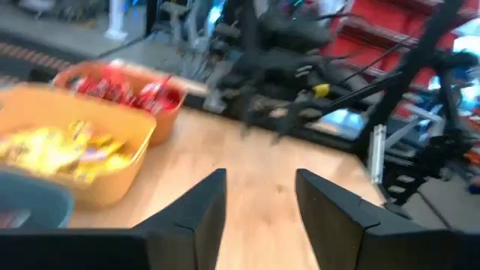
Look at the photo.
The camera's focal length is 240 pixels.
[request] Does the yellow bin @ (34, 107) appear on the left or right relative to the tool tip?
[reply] left
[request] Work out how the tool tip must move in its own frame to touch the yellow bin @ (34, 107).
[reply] 12.7 inches to the left / 1.0 inches down / 10.1 inches forward
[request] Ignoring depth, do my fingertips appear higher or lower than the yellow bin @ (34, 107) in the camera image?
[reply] lower
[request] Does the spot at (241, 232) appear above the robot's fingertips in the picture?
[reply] no
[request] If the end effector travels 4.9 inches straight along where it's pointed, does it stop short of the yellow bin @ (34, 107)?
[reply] yes
